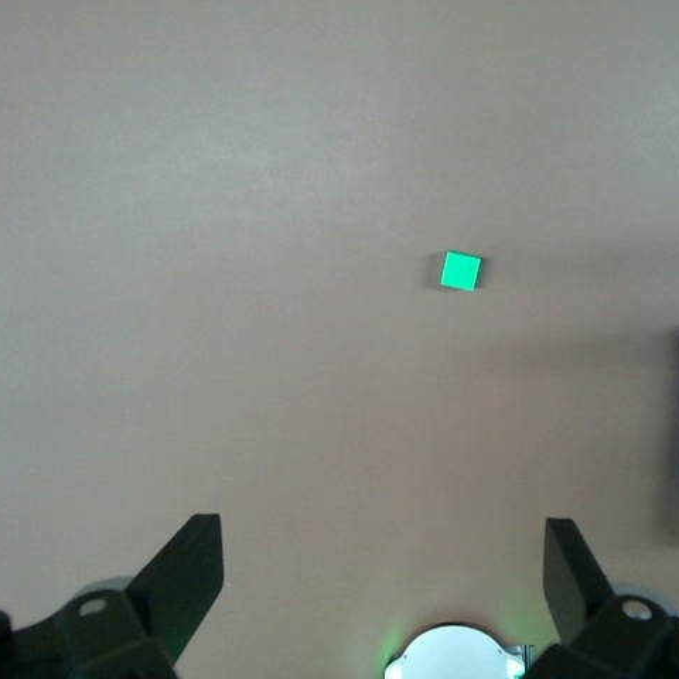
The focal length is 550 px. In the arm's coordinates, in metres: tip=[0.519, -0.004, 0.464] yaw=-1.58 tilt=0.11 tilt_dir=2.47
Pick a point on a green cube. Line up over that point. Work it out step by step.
Green cube: at (460, 270)
Where the gripper would land: (436, 329)
Gap right in the image ≈ 0.027 m
Gap up in the image ≈ 0.066 m
Image right, in the arm's axes = (cos(yaw), sin(yaw)) = (cos(-1.58), sin(-1.58)) = (-0.009, -1.000)
Image up, in the arm's axes = (-sin(yaw), cos(yaw)) = (1.000, -0.009)
Move = gap right * image right + gap up * image up = 0.027 * (-0.009, -1.000) + 0.066 * (1.000, -0.009) = (0.066, -0.028) m
Goal = tip + move = (0.519, -0.004) + (0.066, -0.028) = (0.585, -0.032) m
Distance to move = sqrt(0.066^2 + (-0.028)^2) = 0.072 m
Lined up to begin with (within 0.02 m)? 0.072 >= 0.02, so no
